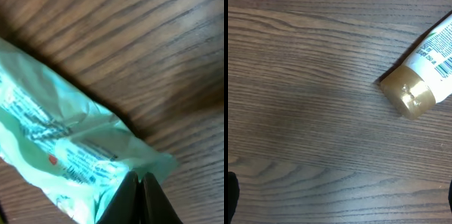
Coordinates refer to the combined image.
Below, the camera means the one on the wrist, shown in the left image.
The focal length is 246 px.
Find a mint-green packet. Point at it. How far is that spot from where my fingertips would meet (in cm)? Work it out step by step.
Where the fingertips would meet: at (138, 185), depth ≈ 9.5 cm
Mint-green packet: at (44, 127), depth ≈ 10.6 cm
Forward = object depth - fingertip depth = 10.6 - 9.5 = 1.1 cm
Right of the fingertips ≈ -4.1 cm
Down from the fingertips ≈ -2.1 cm
Distance = sqrt(forward^2 + right^2 + down^2) = sqrt(1.1^2 + (-4.1)^2 + (-2.1)^2) = 4.7 cm
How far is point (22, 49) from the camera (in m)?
0.134
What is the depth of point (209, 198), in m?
0.122
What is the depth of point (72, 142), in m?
0.102
